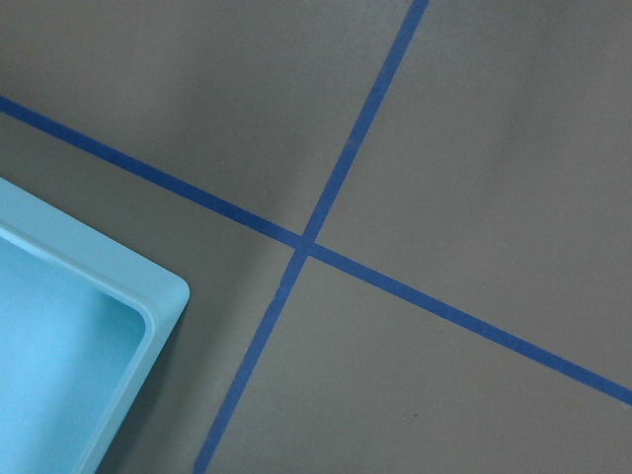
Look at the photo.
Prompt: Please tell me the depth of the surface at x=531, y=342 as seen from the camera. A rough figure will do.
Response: Approx. 331 mm.

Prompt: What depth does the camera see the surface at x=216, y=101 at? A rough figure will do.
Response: Approx. 324 mm.

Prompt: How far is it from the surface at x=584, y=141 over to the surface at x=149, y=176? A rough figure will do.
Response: Approx. 311 mm.

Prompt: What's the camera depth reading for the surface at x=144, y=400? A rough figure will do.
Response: Approx. 336 mm.

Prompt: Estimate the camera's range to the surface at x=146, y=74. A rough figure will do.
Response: Approx. 323 mm.

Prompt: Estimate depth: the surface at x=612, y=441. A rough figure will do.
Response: Approx. 335 mm.

